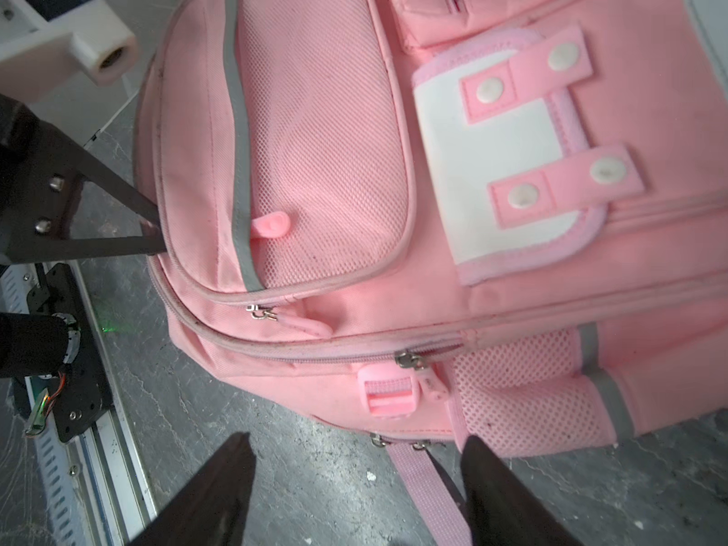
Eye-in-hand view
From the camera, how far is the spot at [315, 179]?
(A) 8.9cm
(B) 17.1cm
(B) 17.1cm
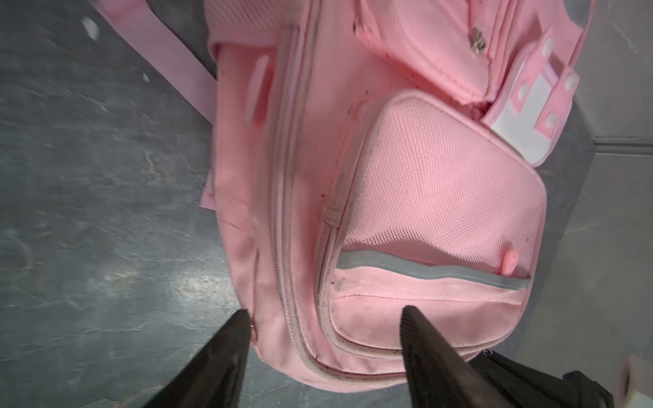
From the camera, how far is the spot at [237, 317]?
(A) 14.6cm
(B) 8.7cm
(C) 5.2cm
(B) 8.7cm
